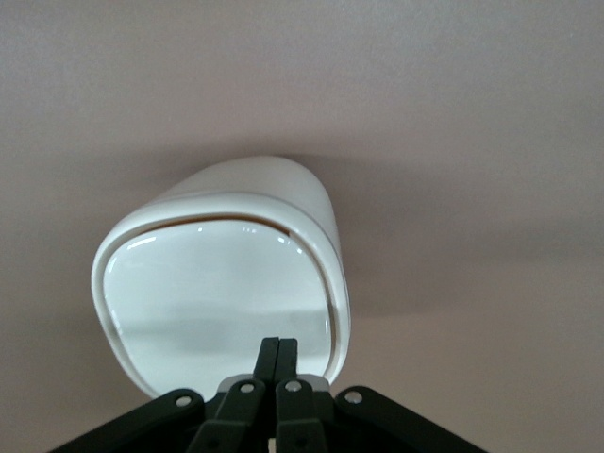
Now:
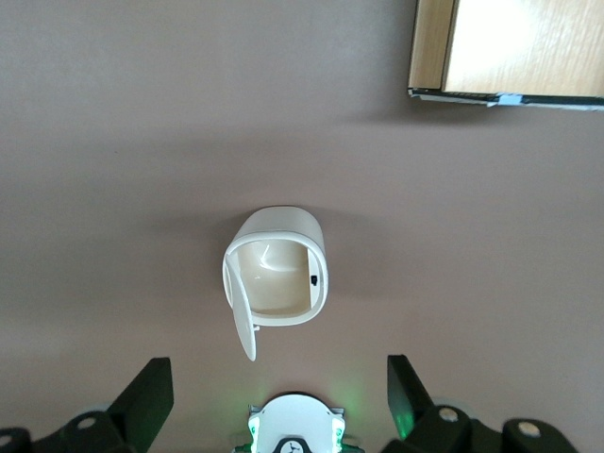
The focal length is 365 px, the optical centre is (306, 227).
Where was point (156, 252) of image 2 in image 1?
[40, 264]
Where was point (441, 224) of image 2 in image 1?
[566, 175]
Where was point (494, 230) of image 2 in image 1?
out of view
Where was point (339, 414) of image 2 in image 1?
out of view
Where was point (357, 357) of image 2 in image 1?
hidden
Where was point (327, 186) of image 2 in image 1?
[333, 113]
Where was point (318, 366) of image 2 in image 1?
hidden
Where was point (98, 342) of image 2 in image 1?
out of view
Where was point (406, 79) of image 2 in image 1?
out of view
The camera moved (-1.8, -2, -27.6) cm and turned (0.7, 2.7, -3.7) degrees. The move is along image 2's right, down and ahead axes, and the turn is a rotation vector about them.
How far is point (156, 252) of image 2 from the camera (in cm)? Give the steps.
Match in image 1: (40, 264)
Lens distortion: small
With the camera's turn undone = (40, 264) rotated by (-0.7, -2.7, 3.7) degrees = (10, 251)
Disparity in x = 10 - 156 = -146 px
Pixels from centre = 10 - 306 = -296 px
Depth = (focal length · move right - pixels from centre · move ahead) / disparity = (365 · (-1.8) - (-296) · (-27.6)) / (-146) = (-657 - 8169.6) / (-146) = -8826.6 / (-146) = 60.5 cm
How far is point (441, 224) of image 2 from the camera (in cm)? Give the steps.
Match in image 1: (566, 175)
Lens distortion: small
With the camera's turn undone = (566, 175) rotated by (-0.7, -2.7, 3.7) degrees = (543, 197)
Disparity in x = 543 - 441 = 102 px
Pixels from centre = 543 - 306 = 237 px
Depth = (focal length · move right - pixels from centre · move ahead) / disparity = (365 · (-1.8) - 237 · (-27.6)) / 102 = (-657 - (-6541.2)) / 102 = 5884.2 / 102 = 57.7 cm
